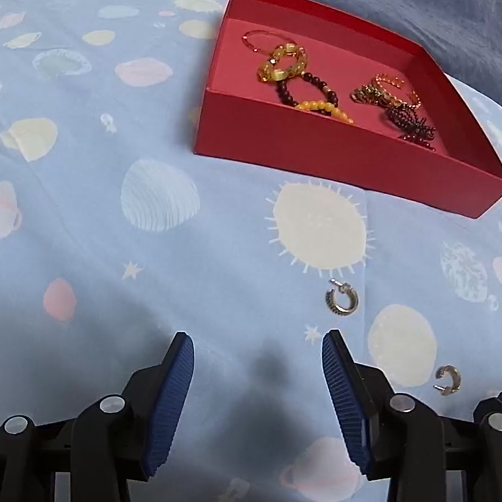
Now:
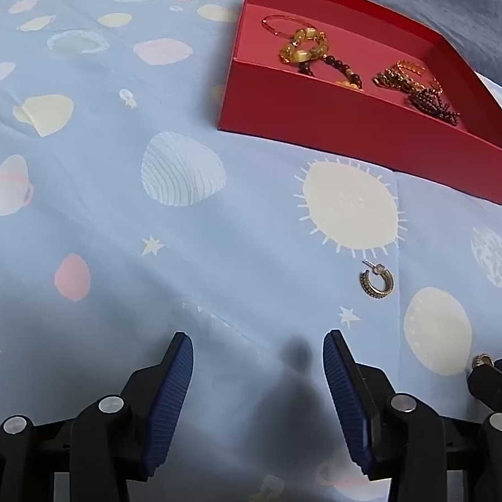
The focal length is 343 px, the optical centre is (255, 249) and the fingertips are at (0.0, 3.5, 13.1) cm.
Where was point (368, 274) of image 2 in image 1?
[334, 293]
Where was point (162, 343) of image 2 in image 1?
[151, 351]
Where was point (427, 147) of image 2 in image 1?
[400, 168]
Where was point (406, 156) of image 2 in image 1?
[378, 176]
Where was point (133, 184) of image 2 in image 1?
[113, 210]
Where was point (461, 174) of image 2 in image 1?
[434, 190]
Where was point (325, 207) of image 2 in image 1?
[294, 229]
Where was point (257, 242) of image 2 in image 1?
[227, 265]
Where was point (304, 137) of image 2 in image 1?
[276, 160]
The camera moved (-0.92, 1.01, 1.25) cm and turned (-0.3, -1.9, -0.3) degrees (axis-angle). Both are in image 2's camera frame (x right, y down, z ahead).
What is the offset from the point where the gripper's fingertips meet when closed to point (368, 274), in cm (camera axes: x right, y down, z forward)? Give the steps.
Same point in image 1: (334, 293)
Lens distortion: too large to triangulate
Depth ≈ 16.5 cm
Right of the camera ≈ 5.7 cm
Down from the camera ≈ 1.2 cm
Offset = (right, down, depth) - fingertips = (5.7, 1.2, 16.5) - (0.0, 3.5, 13.1) = (5.7, -2.3, 3.4) cm
Between the fingers? no
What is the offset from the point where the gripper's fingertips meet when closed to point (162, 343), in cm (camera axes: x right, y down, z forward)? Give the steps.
Same point in image 1: (151, 351)
Lens distortion: too large to triangulate
Depth ≈ 12.6 cm
Right of the camera ≈ -3.6 cm
Down from the camera ≈ 3.6 cm
Offset = (right, down, depth) - fingertips = (-3.6, 3.6, 12.6) - (0.0, 3.5, 13.1) = (-3.6, 0.1, -0.5) cm
Between the fingers? maybe
